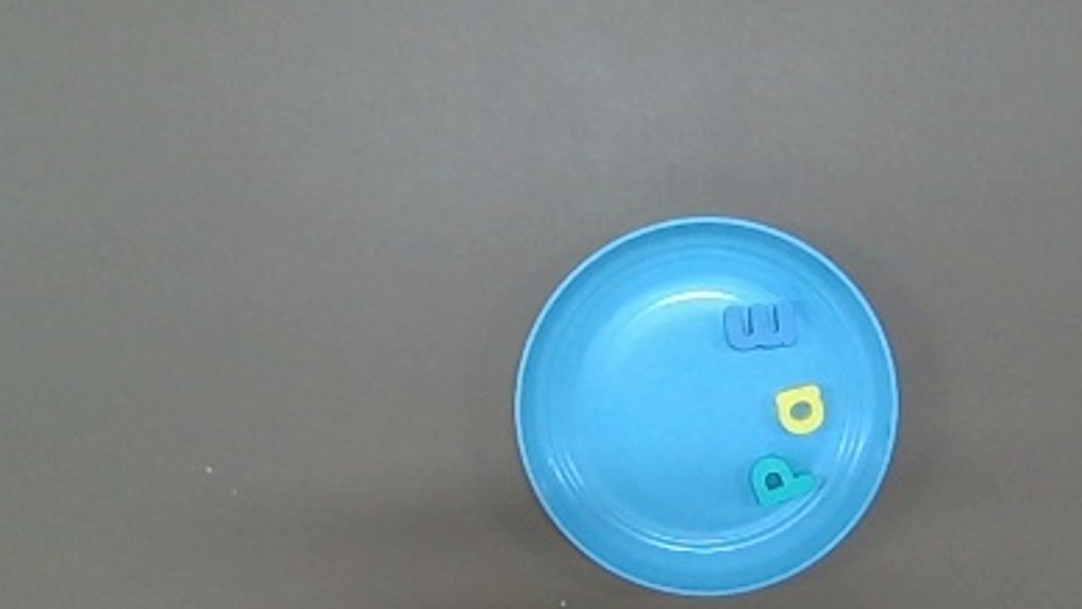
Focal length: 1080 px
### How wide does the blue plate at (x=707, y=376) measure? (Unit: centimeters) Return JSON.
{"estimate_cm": 19.8}

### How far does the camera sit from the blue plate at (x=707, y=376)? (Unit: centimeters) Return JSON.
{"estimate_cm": 57.3}

